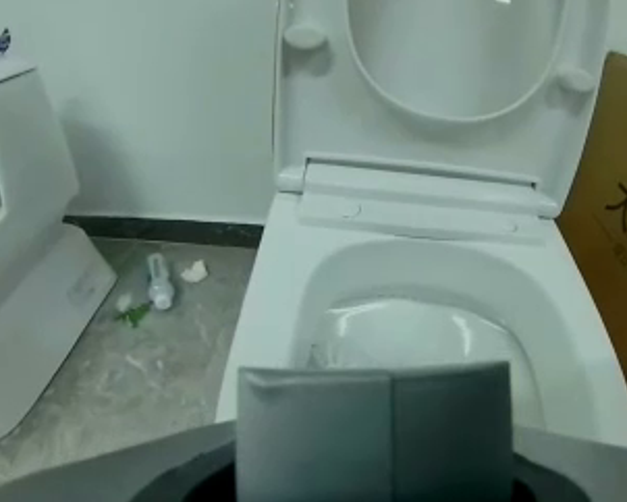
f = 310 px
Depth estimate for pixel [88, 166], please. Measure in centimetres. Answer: 84.5
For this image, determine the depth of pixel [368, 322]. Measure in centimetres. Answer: 41.9
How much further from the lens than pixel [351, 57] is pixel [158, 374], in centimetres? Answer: 38.5
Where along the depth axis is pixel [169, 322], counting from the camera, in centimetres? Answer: 78.2
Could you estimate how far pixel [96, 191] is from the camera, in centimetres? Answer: 91.0
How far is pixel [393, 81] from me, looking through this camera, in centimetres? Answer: 34.2
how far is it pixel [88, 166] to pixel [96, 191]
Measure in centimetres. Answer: 9.2
